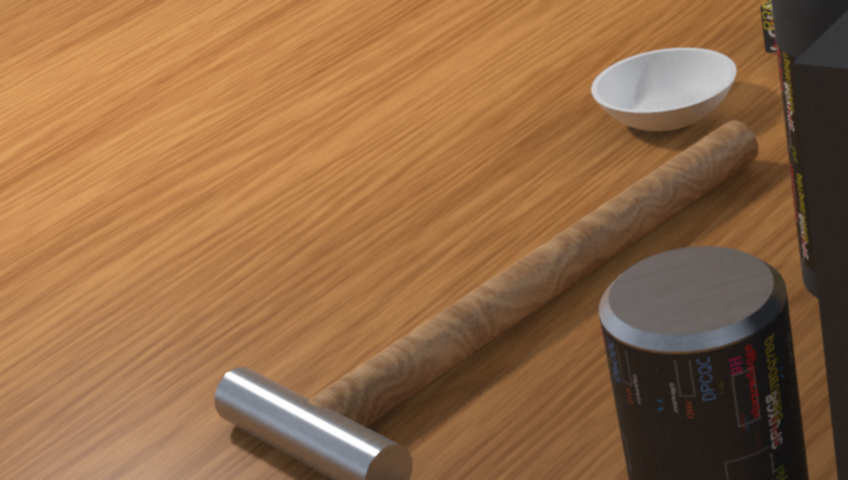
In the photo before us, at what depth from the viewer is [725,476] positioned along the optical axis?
0.614m

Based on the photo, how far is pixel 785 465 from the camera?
62.3 cm

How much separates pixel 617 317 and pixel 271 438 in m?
0.227

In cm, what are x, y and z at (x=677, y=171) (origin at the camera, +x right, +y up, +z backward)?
(13.0, 3.5, -89.7)

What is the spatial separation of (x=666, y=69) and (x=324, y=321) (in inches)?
11.02

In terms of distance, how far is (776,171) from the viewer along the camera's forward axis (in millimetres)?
926

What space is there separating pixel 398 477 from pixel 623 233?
0.648 feet

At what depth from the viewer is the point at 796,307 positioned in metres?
0.811

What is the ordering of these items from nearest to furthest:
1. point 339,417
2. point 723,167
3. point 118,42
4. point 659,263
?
1. point 659,263
2. point 339,417
3. point 723,167
4. point 118,42

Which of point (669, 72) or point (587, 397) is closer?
point (587, 397)

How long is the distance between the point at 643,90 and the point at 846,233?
1.594 feet

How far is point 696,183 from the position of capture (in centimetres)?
90.0

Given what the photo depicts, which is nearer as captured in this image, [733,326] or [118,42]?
[733,326]

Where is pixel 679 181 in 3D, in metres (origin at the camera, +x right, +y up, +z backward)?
(0.131, 0.030, -0.894)

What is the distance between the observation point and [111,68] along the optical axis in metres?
1.251

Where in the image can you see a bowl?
(665, 87)

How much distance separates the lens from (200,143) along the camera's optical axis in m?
1.107

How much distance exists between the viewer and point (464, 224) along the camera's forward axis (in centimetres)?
94.5
